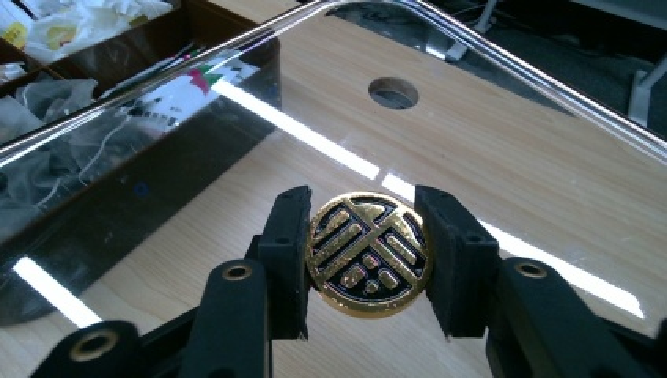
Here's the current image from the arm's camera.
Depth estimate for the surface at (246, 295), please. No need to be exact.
6 centimetres
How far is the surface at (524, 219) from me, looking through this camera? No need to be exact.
26 centimetres
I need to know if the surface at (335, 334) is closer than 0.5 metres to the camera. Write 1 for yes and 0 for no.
1
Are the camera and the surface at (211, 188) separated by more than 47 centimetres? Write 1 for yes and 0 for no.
0
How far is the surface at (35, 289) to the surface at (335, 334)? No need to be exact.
16 centimetres
